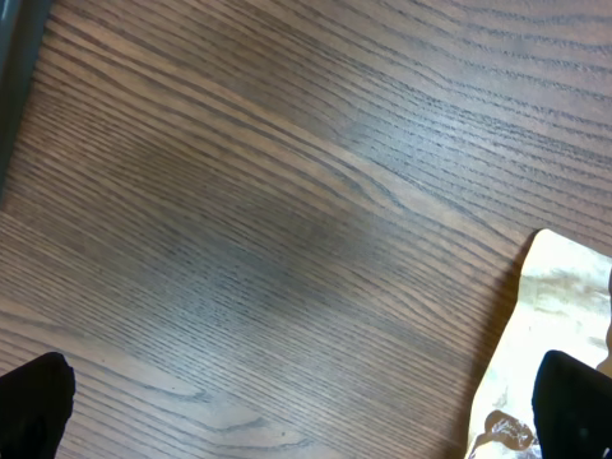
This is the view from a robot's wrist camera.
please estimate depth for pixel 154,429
Estimated at 24.9 cm.
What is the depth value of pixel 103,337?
Roughly 23.5 cm.
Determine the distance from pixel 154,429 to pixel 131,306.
approx 8.1 cm
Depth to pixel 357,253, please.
Around 22.3 cm.
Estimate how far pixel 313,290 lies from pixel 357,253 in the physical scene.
That's roughly 3.2 cm.
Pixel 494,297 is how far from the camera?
That's 22.8 cm.
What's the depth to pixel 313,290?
Around 22.7 cm.
